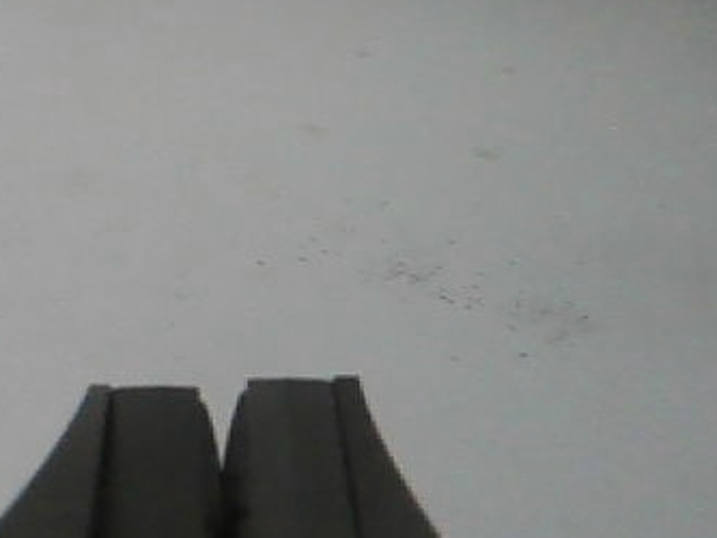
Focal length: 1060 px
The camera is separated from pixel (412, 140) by 7.3 feet.
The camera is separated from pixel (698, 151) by 7.4 feet.
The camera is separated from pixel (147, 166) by 6.8 feet.
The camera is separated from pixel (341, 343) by 5.3 feet.
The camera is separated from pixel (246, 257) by 5.9 feet.
